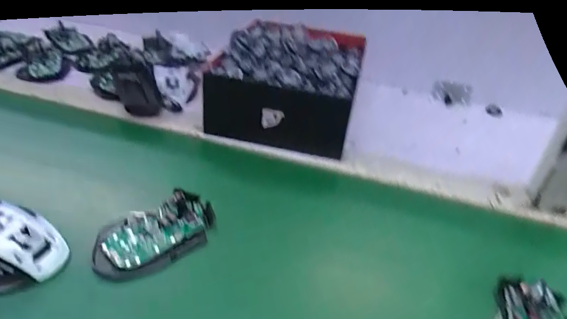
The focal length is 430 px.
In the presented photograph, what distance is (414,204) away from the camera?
505 mm

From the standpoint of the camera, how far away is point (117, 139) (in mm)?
527

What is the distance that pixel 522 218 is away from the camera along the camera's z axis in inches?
19.27

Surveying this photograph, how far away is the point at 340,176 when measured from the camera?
19.47 inches

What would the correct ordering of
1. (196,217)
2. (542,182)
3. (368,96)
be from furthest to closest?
1. (368,96)
2. (542,182)
3. (196,217)

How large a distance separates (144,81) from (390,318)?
0.472 metres

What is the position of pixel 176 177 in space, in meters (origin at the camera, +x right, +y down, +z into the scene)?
(-0.137, 0.023, 0.552)

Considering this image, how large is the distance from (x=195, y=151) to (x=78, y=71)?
27.9cm

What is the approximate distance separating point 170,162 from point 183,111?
119 millimetres

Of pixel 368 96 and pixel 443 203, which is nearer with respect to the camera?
pixel 443 203

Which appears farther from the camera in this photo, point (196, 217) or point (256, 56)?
point (256, 56)

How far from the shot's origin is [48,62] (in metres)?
0.652

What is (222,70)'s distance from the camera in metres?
0.533

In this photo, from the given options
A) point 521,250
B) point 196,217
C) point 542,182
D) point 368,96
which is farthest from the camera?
point 368,96

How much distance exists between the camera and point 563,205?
47.7cm

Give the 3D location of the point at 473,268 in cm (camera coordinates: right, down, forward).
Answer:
(24.2, 13.9, 54.8)

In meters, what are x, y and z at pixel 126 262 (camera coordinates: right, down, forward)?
(-0.135, 0.089, 0.371)

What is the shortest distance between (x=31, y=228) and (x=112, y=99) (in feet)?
0.901

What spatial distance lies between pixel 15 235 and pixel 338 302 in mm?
383

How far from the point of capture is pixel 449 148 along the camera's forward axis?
0.701 meters

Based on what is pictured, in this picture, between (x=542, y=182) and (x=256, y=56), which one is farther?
(x=256, y=56)

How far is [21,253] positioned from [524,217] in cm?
50.7

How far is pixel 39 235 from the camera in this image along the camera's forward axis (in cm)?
37.1
